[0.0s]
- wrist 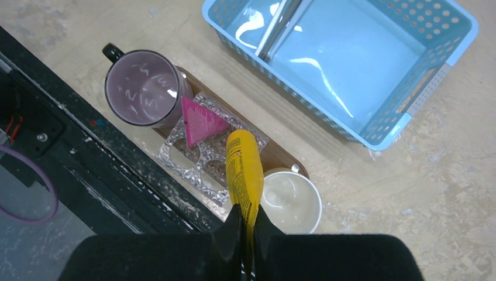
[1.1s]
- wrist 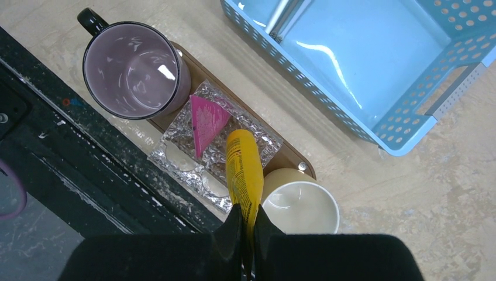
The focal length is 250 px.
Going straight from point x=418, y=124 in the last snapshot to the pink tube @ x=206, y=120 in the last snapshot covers 248 millimeters.
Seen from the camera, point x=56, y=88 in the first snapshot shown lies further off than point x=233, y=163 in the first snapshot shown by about 248 millimeters.
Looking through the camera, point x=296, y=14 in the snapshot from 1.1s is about 338 millimeters away.
